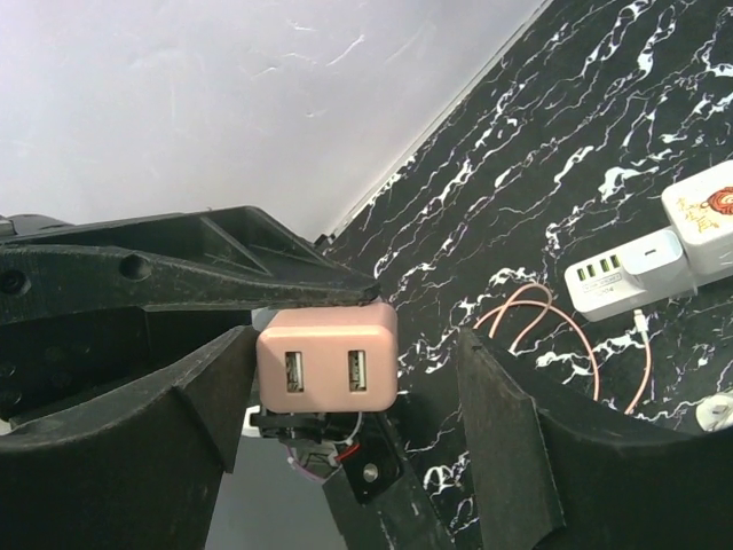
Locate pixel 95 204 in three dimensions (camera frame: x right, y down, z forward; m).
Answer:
(-0.348, -0.090, 0.644)

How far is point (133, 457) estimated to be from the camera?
0.250ft

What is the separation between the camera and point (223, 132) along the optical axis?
2.122 ft

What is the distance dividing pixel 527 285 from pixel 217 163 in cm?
43.2

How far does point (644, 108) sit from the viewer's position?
50.1cm

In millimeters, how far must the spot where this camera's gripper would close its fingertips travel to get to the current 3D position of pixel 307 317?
15

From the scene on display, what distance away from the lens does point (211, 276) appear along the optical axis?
16.4 cm

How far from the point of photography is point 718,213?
0.34m

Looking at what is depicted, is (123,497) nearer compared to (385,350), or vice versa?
(123,497)

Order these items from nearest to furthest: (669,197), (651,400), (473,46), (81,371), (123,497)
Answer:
(123,497) → (81,371) → (669,197) → (651,400) → (473,46)

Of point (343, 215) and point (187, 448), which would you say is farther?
point (343, 215)

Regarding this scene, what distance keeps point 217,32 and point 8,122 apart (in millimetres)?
246

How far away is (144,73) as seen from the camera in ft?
1.85

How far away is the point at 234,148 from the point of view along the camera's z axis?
66.7 cm

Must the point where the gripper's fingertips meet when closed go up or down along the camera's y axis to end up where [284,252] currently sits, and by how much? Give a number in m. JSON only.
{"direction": "up", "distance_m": 0.028}

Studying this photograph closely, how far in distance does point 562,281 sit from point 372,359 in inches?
16.00

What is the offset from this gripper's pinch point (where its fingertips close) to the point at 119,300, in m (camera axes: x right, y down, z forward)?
(-0.075, -0.011, 0.012)

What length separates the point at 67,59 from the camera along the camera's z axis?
528 mm

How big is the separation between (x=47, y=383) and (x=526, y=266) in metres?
0.46

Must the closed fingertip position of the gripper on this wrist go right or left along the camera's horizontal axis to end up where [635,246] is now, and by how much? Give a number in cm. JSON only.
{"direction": "right", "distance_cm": 21.9}

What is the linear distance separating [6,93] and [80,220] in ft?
0.56

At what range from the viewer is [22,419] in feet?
0.55

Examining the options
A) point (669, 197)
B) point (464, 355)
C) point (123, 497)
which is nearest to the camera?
point (123, 497)

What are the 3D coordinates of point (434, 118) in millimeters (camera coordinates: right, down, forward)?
(99, -225, 716)

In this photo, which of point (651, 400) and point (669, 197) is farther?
point (651, 400)

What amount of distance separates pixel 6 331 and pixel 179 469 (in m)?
0.10

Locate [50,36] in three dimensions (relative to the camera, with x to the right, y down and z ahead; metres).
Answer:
(-0.320, -0.242, 0.509)
